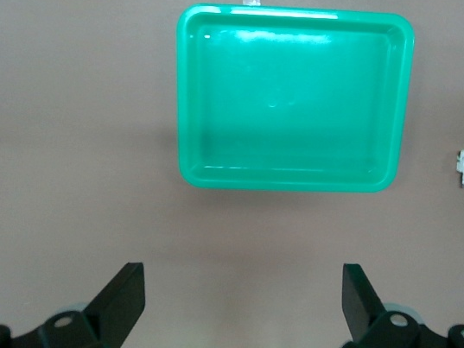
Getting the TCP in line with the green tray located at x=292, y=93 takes 51 millimetres to the right and 109 millimetres up.
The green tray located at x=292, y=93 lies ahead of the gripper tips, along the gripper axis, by 358 millimetres.
